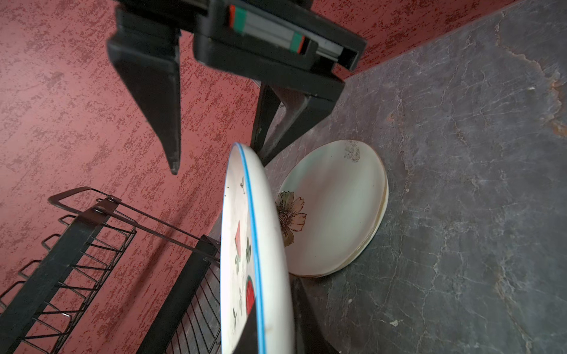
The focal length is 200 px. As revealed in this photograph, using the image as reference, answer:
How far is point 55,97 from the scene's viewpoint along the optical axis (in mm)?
424

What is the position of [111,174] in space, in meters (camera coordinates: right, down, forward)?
(-0.418, -0.006, 0.481)

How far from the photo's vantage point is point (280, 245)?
0.074 metres

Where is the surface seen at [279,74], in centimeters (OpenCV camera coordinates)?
(-0.2, -3.9, 8.1)

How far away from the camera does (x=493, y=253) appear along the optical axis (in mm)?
161

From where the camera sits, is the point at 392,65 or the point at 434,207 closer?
the point at 434,207

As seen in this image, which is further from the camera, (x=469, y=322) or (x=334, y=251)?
(x=334, y=251)

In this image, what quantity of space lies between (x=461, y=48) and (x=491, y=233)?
0.817ft

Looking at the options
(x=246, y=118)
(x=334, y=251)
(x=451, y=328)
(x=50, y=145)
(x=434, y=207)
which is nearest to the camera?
(x=451, y=328)

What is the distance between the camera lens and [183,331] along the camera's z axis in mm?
379

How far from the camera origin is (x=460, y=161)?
0.210 m

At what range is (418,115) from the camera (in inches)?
10.78

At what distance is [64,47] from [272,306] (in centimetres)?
67.5

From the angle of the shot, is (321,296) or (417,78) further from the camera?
(417,78)

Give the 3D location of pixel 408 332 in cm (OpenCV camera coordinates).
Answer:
(10.7, 12.5, 17.3)

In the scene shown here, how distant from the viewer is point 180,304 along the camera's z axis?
1.337ft

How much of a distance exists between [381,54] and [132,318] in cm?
87.1

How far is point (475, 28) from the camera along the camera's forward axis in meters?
0.278

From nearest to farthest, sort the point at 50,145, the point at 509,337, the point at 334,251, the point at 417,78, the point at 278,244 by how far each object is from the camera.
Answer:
the point at 278,244, the point at 509,337, the point at 334,251, the point at 417,78, the point at 50,145

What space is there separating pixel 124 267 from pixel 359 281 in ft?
1.880

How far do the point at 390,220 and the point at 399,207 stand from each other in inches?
0.68

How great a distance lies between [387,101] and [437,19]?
18.9 cm

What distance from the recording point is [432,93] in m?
0.275
